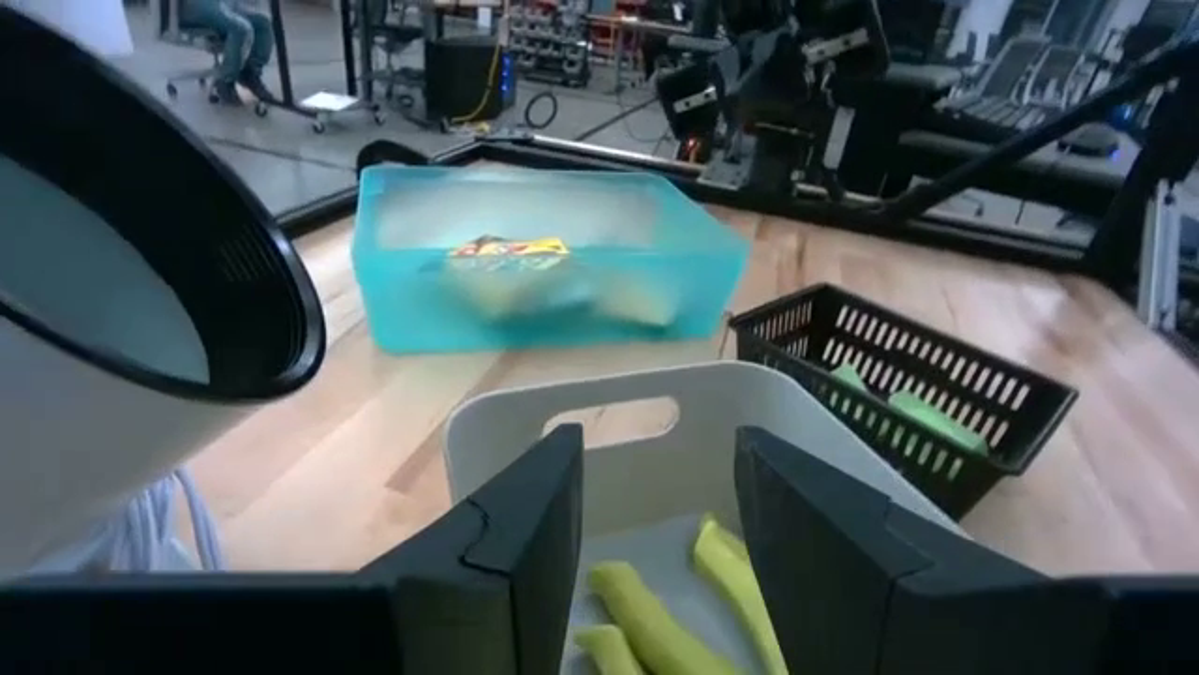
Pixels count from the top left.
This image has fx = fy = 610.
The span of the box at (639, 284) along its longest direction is 269 mm.
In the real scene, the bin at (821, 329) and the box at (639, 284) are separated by 145 mm, point to point.
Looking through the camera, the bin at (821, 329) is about 460 mm away.
